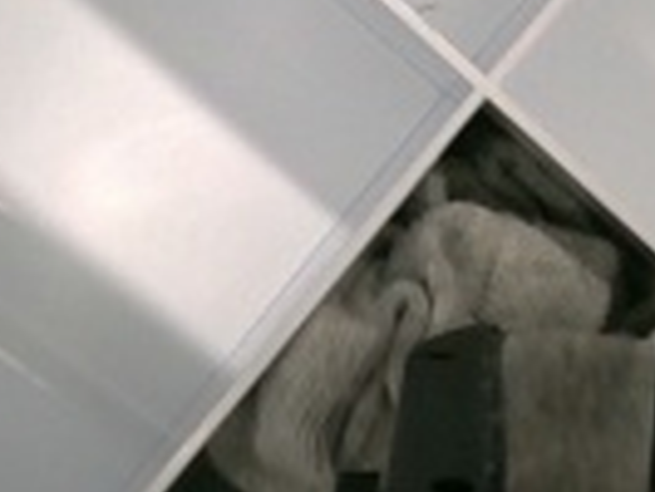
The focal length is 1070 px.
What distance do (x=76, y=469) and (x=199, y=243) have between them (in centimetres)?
3.6

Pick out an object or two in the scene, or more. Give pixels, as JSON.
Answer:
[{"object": "small grey cloth", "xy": [534, 440]}]

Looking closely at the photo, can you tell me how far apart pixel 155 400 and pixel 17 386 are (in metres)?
0.019

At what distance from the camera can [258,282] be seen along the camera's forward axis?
6.24 inches

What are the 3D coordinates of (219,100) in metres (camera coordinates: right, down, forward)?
(-0.014, -0.019, 0.155)

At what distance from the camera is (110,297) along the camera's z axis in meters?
0.160

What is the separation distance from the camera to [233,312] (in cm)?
15.9

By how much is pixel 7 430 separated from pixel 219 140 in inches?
1.90

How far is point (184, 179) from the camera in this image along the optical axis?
0.157 m

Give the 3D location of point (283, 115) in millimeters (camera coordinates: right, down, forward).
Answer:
(-5, -18, 155)

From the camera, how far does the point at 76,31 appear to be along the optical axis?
0.155 meters

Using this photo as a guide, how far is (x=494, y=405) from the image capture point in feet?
0.285

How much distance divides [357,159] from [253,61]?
1.9 centimetres

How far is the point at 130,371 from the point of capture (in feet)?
0.528

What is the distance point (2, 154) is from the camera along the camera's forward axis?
0.519 feet
